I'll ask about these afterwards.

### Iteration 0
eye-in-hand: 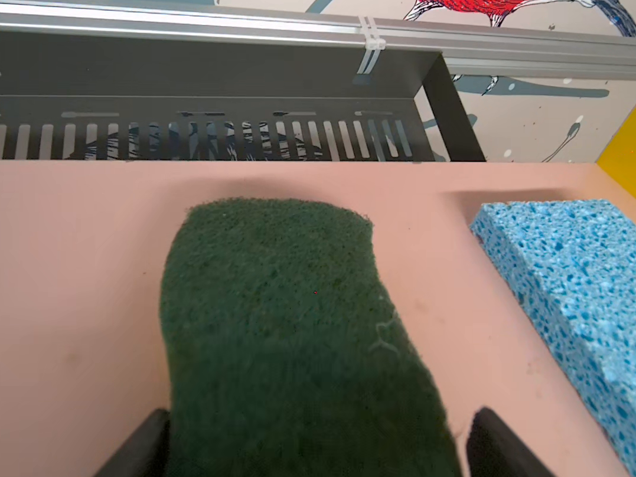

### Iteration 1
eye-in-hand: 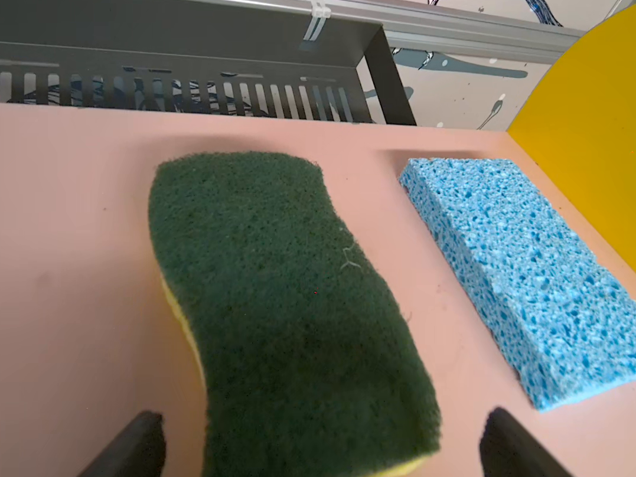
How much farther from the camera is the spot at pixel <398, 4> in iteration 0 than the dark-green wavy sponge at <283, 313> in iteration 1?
0.239 metres
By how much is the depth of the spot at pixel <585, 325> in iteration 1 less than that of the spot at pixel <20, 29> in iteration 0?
0.071 metres
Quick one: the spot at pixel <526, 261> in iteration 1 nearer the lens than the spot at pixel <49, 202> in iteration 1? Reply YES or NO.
NO
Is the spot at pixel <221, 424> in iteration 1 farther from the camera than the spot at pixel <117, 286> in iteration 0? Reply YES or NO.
NO
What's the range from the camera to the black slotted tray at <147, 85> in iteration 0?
about 0.294 metres
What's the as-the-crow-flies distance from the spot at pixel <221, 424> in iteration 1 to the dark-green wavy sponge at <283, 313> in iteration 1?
about 0.031 metres
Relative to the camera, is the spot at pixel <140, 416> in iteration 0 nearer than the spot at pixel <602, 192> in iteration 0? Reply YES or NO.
YES
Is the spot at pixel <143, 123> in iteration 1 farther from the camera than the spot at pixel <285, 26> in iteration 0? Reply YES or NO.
NO
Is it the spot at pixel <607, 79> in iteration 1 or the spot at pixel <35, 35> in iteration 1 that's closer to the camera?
the spot at pixel <607, 79> in iteration 1
